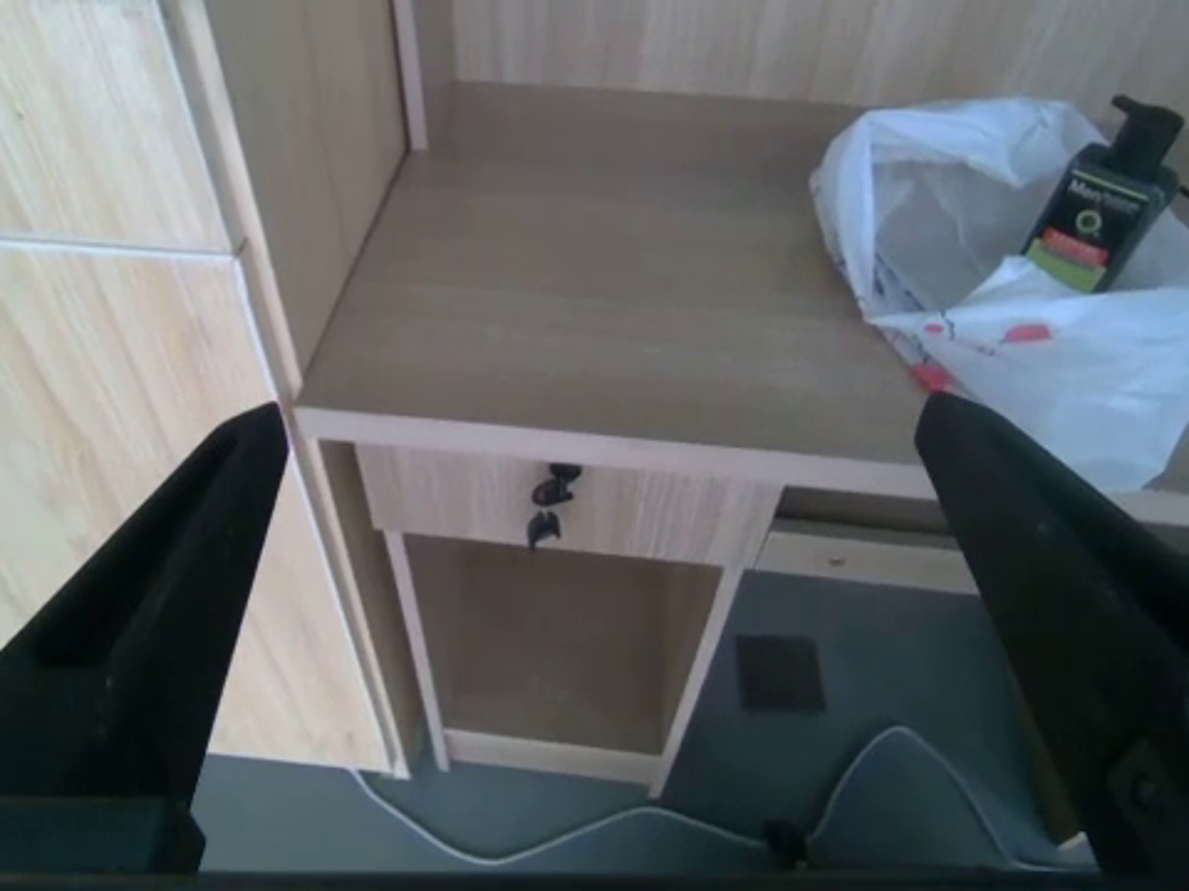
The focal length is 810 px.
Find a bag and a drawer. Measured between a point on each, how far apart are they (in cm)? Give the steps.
Bag: at (1093, 362), depth: about 45.4 cm
Drawer: at (442, 493), depth: about 58.4 cm
Gap across the image: about 38.7 cm
Depth gap = 58.4 - 45.4 = 13.0 cm
Distance = sqrt(gap across the image^2 + depth gap^2) = sqrt(38.7^2 + 13.0^2) = 40.8 cm
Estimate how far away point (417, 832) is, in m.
1.023
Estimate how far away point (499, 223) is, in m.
0.654
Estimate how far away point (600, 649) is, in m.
1.049
